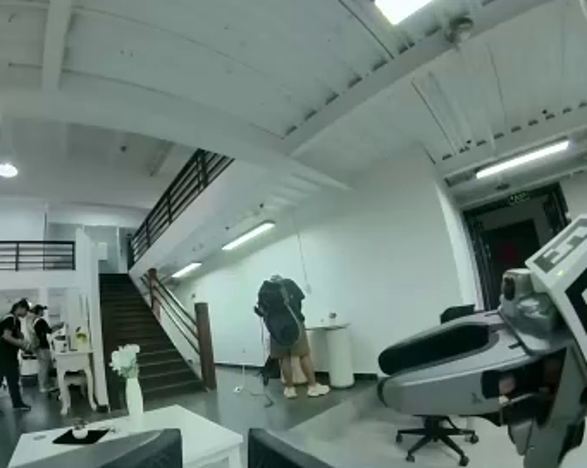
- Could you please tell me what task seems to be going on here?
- No clear task can be made out, though a few people are standing around the room.
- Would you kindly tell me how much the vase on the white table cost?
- I can't tell the vase's price from a photo.
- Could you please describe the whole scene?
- This is a large indoor space with white walls, a dark staircase with railings, and long ceiling lights. A white table with a vase of pale flowers stands in the foreground, with grey and black robotic equipment on the right. One person stands near the far wall, and others are at the left by a small white table.
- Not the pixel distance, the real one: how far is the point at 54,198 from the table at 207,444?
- around 22.7 feet
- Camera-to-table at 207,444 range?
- around 2.1 feet
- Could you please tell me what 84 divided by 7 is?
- It is 12.
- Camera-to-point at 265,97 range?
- around 7.0 feet
